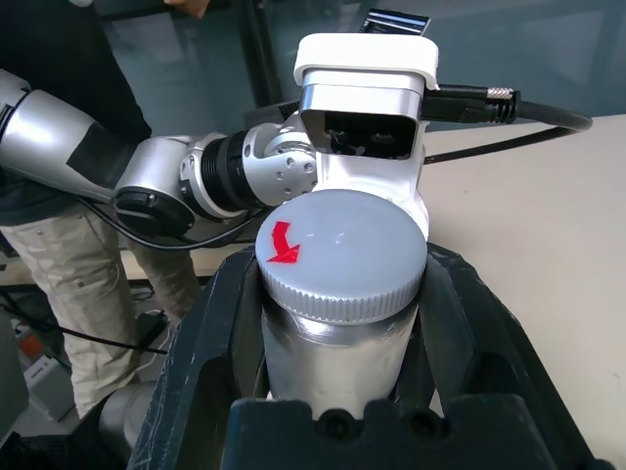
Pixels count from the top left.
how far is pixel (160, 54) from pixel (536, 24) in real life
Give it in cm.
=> Straight-line distance, pixel (536, 24) to pixel (160, 54): 114.3 cm.
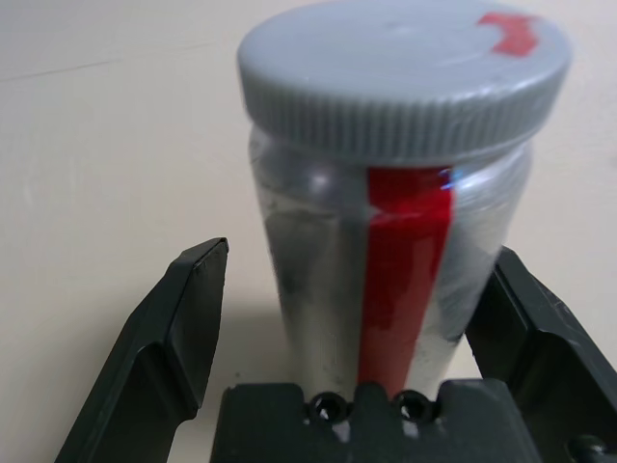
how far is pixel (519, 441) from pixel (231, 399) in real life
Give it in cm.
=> Straight-line distance, pixel (231, 399) to pixel (519, 441): 4.4 cm.
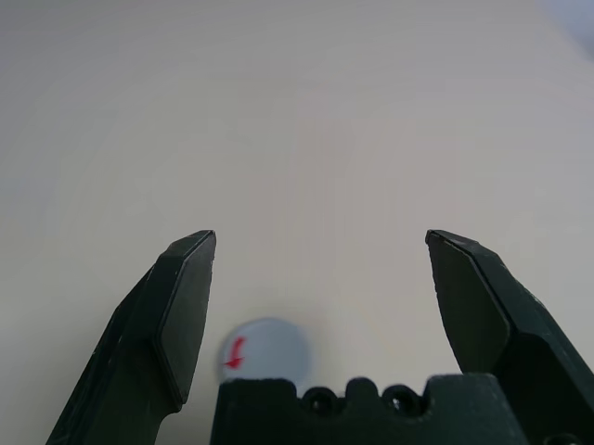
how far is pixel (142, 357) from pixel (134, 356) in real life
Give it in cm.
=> Straight-line distance, pixel (134, 356) to pixel (142, 357): 0.2 cm.
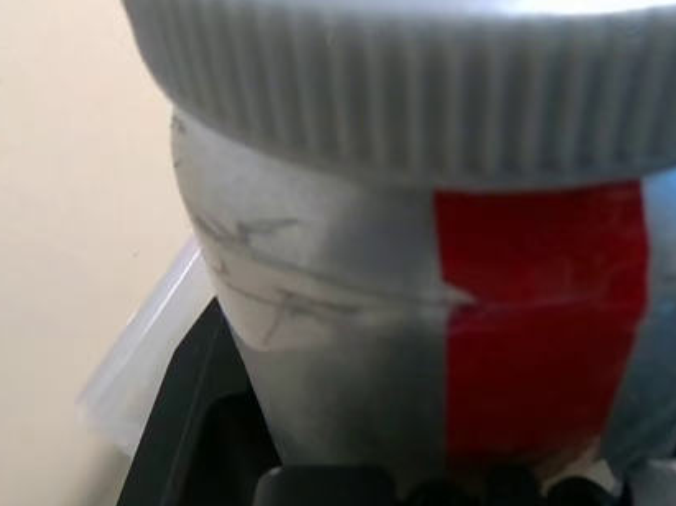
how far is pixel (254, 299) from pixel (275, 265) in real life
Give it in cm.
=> Straight-line distance, pixel (275, 265) to pixel (254, 299): 0.7 cm.
